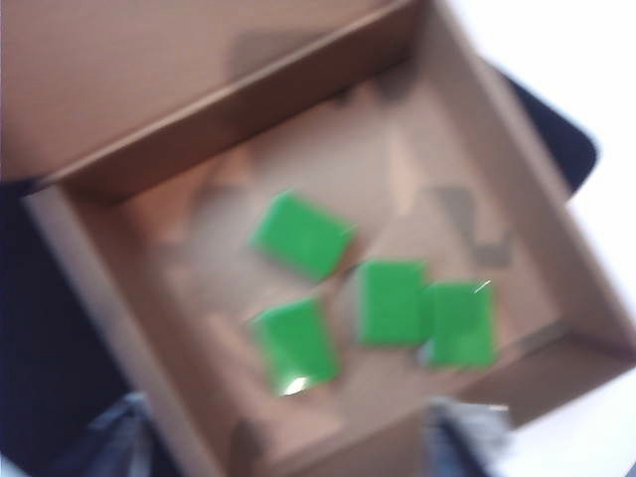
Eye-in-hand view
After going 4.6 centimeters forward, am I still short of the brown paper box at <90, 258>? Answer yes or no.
yes

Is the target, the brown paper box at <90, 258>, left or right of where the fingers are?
left

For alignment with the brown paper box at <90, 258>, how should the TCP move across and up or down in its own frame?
left 9.3 centimeters and down 2.3 centimeters

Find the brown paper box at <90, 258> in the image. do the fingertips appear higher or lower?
lower

